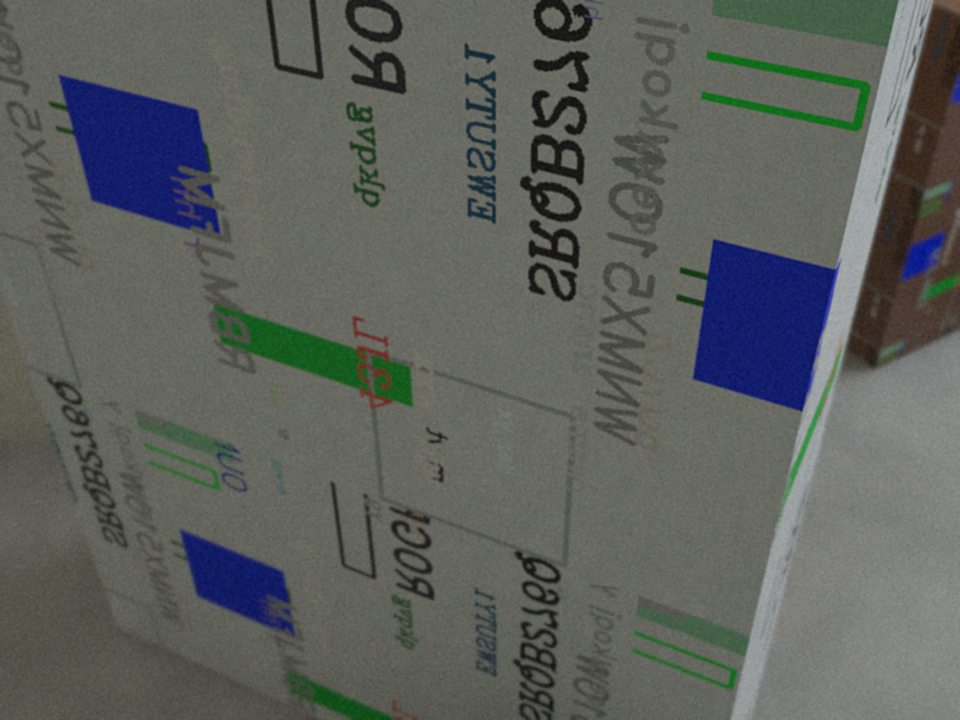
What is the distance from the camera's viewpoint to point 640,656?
265mm

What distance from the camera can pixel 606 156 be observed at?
0.619 feet

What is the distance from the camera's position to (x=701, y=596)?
0.243 metres

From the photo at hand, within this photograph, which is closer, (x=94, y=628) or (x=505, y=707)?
(x=505, y=707)

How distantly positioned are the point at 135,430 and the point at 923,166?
0.971 ft

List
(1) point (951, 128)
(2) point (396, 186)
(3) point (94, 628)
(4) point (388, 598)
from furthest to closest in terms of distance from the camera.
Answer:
1. (1) point (951, 128)
2. (3) point (94, 628)
3. (4) point (388, 598)
4. (2) point (396, 186)

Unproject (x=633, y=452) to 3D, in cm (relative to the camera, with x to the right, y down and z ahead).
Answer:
(3.0, 1.8, 22.7)

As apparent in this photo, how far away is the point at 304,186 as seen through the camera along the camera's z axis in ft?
0.735

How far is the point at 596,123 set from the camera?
18.6 centimetres

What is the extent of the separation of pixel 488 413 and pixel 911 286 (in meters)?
0.283

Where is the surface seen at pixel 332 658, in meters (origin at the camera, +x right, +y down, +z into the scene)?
(-0.043, 0.086, 0.332)

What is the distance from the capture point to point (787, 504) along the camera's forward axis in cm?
23.2

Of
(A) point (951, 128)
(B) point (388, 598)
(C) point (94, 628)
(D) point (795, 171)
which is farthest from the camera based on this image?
(A) point (951, 128)

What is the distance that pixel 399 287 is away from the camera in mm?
229

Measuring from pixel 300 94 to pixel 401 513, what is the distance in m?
0.107

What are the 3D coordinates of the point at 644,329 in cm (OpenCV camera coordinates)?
(3.0, -0.5, 20.7)

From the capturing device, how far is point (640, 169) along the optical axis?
0.187 meters

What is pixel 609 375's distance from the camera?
21.7 centimetres

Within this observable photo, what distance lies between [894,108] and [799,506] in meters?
0.108

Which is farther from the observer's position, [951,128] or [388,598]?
[951,128]

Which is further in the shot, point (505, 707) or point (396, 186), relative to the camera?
point (505, 707)

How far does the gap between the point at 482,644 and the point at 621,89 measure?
16.2 cm

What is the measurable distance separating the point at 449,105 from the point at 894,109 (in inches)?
3.01
